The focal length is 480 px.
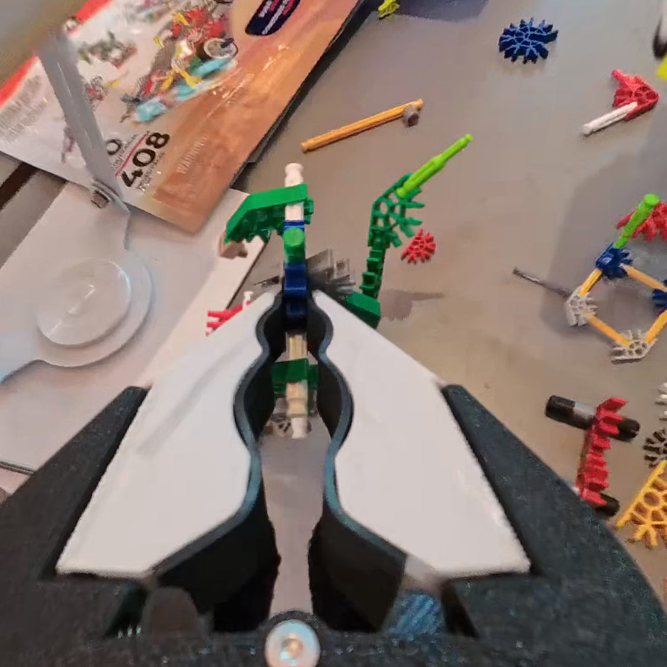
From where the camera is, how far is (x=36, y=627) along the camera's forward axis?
0.053 metres

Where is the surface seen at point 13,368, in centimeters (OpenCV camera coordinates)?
(-19.6, 2.1, 27.4)

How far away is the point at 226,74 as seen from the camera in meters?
0.352

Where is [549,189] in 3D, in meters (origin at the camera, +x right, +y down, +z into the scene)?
(0.127, -0.086, 0.295)

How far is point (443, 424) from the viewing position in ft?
0.287

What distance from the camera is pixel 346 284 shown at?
0.521 feet

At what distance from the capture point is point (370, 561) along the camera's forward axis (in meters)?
0.069

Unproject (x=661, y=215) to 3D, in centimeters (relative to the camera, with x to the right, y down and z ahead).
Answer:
(15.6, -5.7, 24.2)

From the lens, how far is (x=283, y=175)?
0.325 meters

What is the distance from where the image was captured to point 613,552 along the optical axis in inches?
2.65

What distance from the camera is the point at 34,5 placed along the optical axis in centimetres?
15.5

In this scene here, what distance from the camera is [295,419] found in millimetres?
143
